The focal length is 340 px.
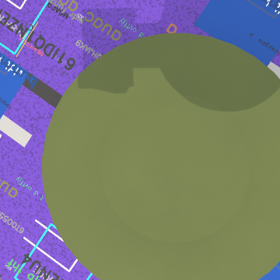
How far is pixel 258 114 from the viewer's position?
0.258 metres

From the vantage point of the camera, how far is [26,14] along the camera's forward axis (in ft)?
0.972

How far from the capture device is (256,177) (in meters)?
0.264

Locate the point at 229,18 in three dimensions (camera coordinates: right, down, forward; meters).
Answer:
(0.073, -0.098, 0.270)

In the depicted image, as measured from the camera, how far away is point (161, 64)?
268 mm

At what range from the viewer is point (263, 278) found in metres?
0.272

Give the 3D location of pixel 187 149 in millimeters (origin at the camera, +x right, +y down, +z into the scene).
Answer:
(39, 7, 274)

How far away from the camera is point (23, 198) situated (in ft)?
0.991

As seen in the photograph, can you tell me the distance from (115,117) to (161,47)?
0.067 meters

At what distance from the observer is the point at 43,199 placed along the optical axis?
11.78 inches

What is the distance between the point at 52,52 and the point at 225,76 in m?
0.148

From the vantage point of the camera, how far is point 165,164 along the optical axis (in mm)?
277

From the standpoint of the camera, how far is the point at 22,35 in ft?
0.976

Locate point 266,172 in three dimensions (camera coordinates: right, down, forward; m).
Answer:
(0.099, 0.025, 0.260)
